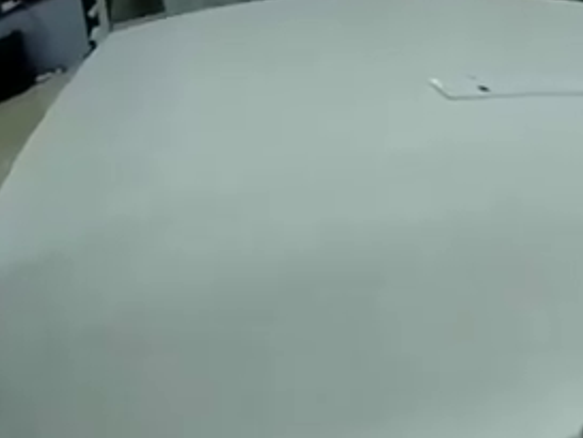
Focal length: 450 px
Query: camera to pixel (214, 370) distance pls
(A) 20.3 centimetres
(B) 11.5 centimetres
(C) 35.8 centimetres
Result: (A)
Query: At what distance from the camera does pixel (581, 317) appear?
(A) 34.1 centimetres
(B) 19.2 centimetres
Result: (B)
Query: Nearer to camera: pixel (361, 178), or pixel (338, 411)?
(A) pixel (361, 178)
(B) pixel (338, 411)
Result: (B)
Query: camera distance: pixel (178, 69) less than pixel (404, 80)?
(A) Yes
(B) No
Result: (B)
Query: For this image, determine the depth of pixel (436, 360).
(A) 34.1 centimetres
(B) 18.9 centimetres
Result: (B)
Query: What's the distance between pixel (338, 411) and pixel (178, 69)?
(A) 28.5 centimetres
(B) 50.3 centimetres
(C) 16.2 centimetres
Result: (B)
